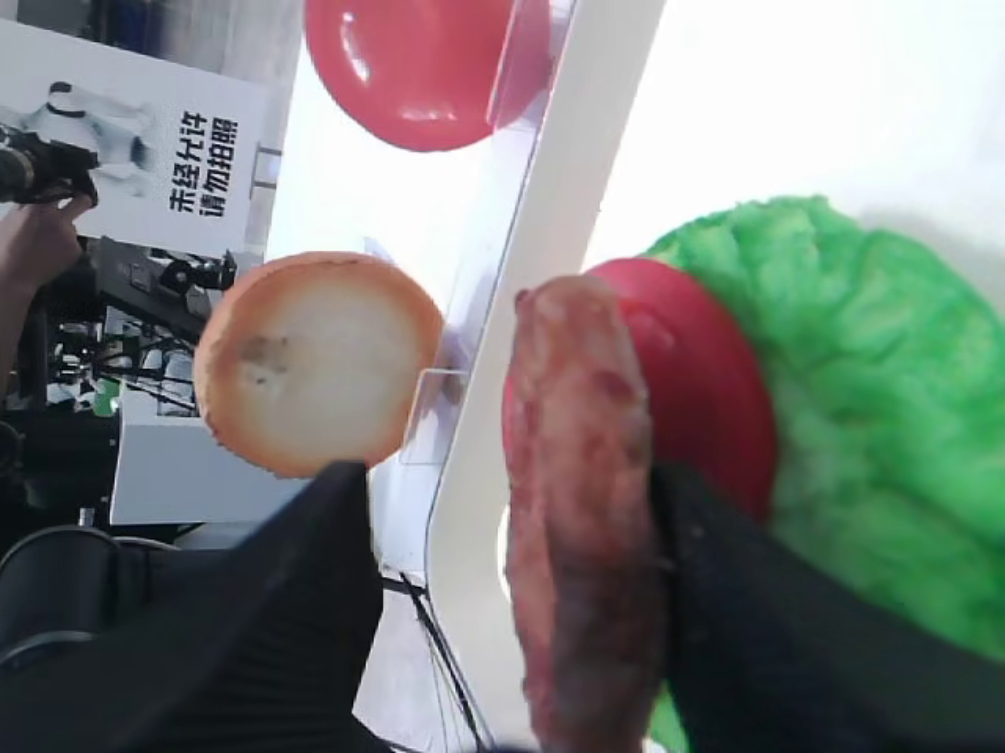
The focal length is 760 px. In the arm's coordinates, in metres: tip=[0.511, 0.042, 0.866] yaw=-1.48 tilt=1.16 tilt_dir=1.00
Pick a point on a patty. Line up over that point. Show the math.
Patty: at (583, 520)
Spot straight below the gripper: (749, 514)
Gap right in the picture ≈ 0.020 m, ignoring height (the point only appears left of the landing spot because of the viewpoint)
Gap up in the picture ≈ -0.002 m
Picture right, in the arm's axes = (cos(yaw), sin(yaw)) = (cos(-1.48), sin(-1.48)) = (0.091, -0.996)
Picture up, in the arm's axes = (-sin(yaw), cos(yaw)) = (0.996, 0.091)
Move = gap right × picture right + gap up × picture up = 0.020 × (0.091, -0.996) + (-0.002) × (0.996, 0.091) = (0.000, -0.020) m
Target = tip + move = (0.511, 0.042) + (0.000, -0.020) = (0.511, 0.022) m
Length of the move = √(0.000² + (-0.020)²) = 0.02000 m
Lined up before moving (within 0.02 m)? 0.02000 ≥ 0.02, so no
